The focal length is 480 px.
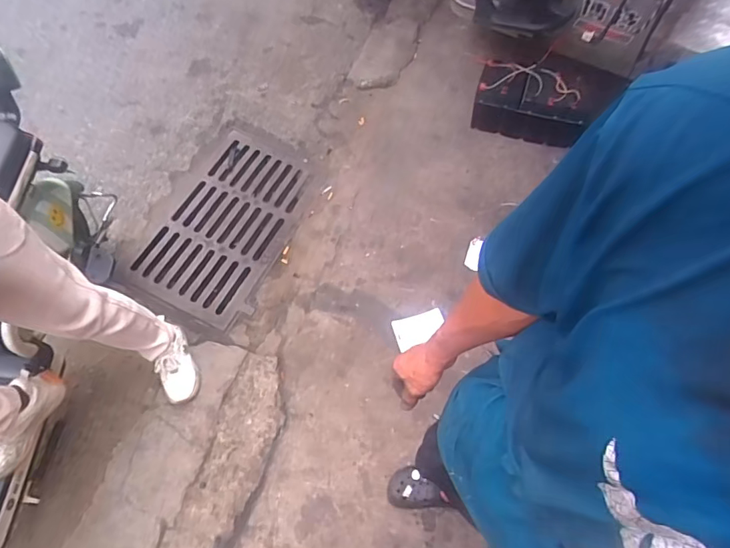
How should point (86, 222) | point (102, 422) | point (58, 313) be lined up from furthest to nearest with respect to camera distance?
point (86, 222) → point (102, 422) → point (58, 313)

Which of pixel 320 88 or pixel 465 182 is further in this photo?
pixel 320 88

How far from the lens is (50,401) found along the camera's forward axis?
3.646 feet

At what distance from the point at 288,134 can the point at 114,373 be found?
102.2 cm

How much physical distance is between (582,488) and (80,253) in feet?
4.740

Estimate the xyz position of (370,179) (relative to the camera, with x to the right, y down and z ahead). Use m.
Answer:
(0.019, -0.341, 1.740)

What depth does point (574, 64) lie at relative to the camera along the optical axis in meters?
1.518

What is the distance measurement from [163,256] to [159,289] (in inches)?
4.57

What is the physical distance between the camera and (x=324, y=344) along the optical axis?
1.478 meters

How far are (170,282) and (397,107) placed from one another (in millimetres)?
1039

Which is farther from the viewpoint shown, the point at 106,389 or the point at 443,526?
the point at 106,389

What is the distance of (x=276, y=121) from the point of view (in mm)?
1854

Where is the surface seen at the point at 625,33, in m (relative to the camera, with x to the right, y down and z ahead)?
(0.745, -0.689, 1.380)

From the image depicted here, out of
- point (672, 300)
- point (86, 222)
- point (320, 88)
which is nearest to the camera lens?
point (672, 300)

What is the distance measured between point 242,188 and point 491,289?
4.871ft

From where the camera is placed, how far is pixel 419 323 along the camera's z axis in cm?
147.2

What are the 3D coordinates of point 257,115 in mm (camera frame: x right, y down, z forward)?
(-416, -611, 1866)

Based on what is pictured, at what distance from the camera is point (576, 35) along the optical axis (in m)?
1.424

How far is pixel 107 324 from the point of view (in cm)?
114.6

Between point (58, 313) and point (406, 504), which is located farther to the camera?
point (406, 504)

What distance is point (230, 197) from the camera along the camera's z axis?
175.4 centimetres

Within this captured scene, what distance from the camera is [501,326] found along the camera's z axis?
0.506 metres

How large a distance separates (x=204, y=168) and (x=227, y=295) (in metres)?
0.517
